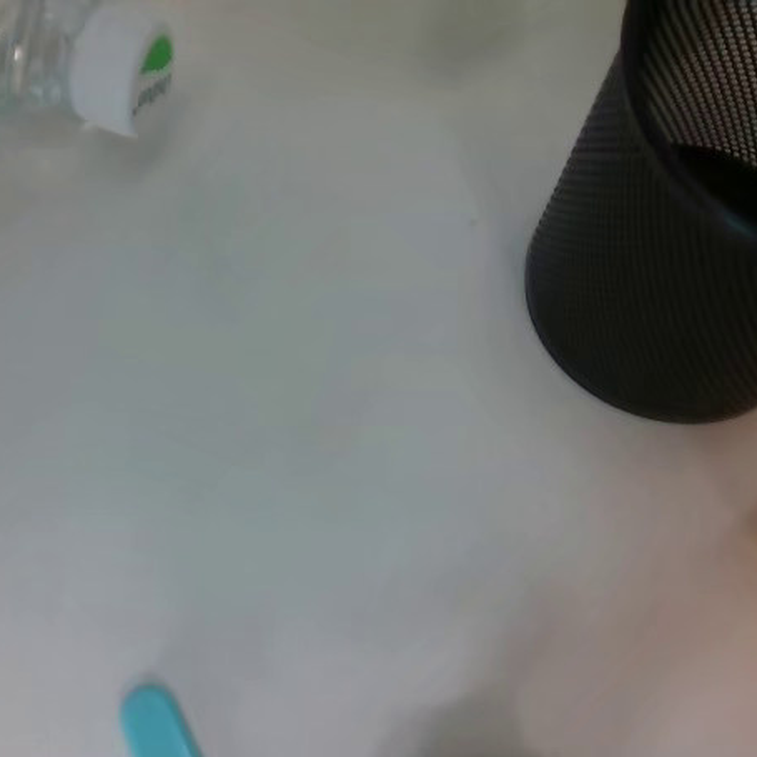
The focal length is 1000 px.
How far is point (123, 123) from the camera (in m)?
0.269
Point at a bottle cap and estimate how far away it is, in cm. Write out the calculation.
Location: (120, 67)
Edges: (73, 54), (169, 82)
Apparent size = sqrt((169 - 73)**2 + (82 - 54)**2) = 100 px
Physical size ~ 2.7 cm
Depth = focal length * physical size / apparent size = 1000 * 2.7 / 100 = 27.0 cm
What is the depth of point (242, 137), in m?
0.298
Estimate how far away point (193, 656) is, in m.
0.257
